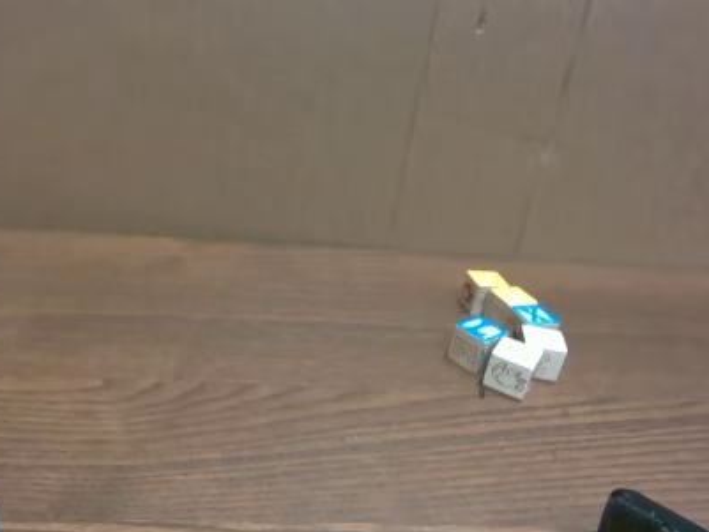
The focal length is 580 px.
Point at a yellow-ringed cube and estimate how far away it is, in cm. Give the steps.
Location: (485, 280)
Endpoints: (460, 306), (495, 271)
Size in pixels = √((495 − 460)² + (306 − 271)²) = 49 px
True size ≈ 4.3 cm
Distance from the camera = focal length × true size / size in pixels = 580 × 4.3 / 49 = 50.9 cm
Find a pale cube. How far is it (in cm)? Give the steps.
Location: (517, 357)
Endpoints: (501, 393), (521, 342)
Size in pixels = √((521 − 501)² + (393 − 342)²) = 55 px
True size ≈ 3.9 cm
Distance from the camera = focal length × true size / size in pixels = 580 × 3.9 / 55 = 41.1 cm
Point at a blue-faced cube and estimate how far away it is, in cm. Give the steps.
Location: (481, 333)
Endpoints: (459, 365), (487, 319)
Size in pixels = √((487 − 459)² + (365 − 319)²) = 54 px
True size ≈ 4.0 cm
Distance from the camera = focal length × true size / size in pixels = 580 × 4.0 / 54 = 43.0 cm
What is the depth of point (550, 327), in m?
0.445
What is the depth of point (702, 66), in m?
0.557
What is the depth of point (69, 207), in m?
0.600
